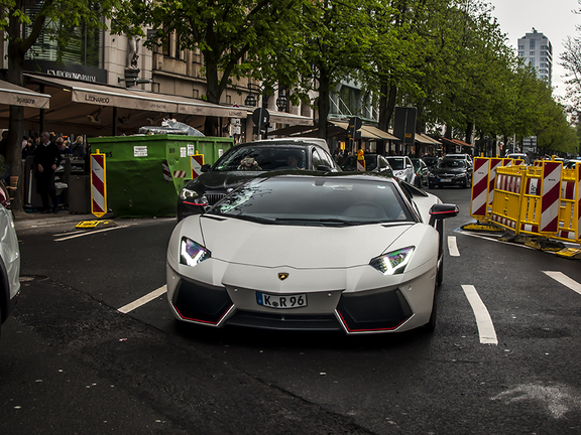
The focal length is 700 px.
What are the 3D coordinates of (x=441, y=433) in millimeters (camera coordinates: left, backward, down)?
(-775, -3612, 1112)

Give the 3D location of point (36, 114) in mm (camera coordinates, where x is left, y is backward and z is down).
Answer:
(7755, -21496, -3161)

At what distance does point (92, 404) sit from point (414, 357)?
89.0 inches

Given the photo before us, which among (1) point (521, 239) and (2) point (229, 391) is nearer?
(2) point (229, 391)

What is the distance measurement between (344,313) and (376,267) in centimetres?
43

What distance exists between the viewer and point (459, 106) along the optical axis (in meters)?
49.4

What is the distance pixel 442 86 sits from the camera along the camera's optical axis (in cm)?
4058

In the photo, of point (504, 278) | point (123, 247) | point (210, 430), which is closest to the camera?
point (210, 430)

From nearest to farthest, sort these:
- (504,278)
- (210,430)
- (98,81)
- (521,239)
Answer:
1. (210,430)
2. (504,278)
3. (521,239)
4. (98,81)

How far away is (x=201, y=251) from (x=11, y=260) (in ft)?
4.44

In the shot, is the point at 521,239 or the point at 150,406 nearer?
the point at 150,406

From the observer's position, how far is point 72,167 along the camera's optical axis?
17.9 m

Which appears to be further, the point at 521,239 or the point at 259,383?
the point at 521,239

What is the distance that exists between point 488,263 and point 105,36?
74.2 ft

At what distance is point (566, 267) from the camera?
32.7 ft

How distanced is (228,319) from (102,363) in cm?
92

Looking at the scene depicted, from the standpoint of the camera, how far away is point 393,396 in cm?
416

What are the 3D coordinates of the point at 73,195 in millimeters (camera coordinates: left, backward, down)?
(5017, -16226, -501)

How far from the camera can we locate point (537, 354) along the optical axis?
5.17 metres

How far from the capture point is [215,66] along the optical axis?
75.2 ft

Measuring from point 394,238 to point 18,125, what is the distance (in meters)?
12.4

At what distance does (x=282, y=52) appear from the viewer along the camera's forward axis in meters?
24.1

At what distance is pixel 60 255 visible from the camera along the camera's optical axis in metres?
9.79
